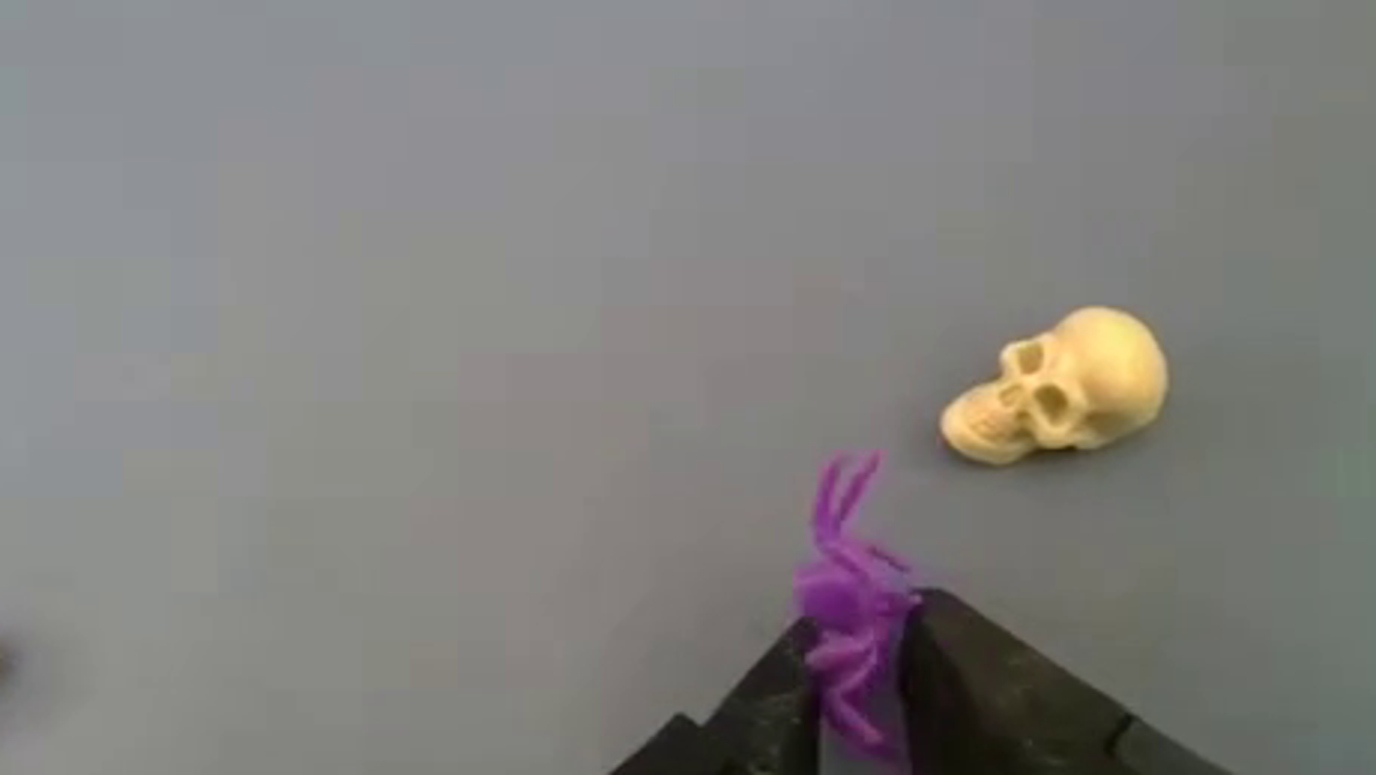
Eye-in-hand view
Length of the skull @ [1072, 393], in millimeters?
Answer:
around 22 millimeters
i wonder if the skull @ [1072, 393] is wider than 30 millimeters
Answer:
no
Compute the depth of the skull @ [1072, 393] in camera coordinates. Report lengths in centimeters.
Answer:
around 9.2 centimeters
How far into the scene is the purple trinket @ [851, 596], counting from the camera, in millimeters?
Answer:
around 96 millimeters
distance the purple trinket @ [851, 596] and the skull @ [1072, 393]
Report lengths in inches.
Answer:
around 1.1 inches
